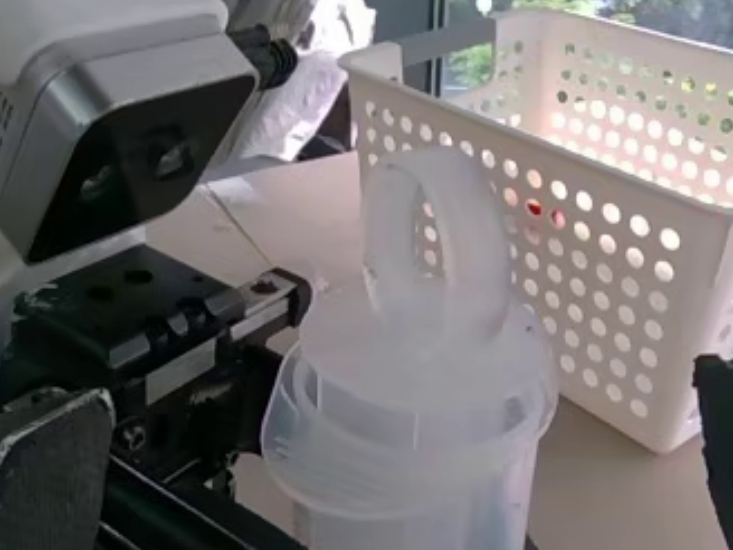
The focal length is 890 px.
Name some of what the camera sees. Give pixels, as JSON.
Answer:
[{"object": "syringe", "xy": [401, 428]}]

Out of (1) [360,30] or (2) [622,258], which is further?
(1) [360,30]

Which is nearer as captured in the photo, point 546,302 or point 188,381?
point 188,381

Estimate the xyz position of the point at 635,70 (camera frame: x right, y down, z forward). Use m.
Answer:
(0.165, -0.124, 0.567)

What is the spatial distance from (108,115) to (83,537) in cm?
6.7

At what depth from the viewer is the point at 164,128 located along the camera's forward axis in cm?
14.3

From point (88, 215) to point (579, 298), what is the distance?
0.32m

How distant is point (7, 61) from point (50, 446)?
0.08 m

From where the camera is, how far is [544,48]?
62.3 centimetres

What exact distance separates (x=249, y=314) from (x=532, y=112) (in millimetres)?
487

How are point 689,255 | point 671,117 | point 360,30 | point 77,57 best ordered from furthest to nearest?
point 360,30
point 671,117
point 689,255
point 77,57

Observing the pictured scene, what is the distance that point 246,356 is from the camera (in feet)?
0.64

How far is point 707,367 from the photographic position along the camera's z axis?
103mm

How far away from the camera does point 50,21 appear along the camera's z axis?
0.442 ft

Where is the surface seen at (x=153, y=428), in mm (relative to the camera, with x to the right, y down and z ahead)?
(-43, 31, 174)

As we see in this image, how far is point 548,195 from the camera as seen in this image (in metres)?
0.42

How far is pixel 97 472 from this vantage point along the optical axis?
0.09 m

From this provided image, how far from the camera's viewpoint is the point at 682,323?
38.0 centimetres
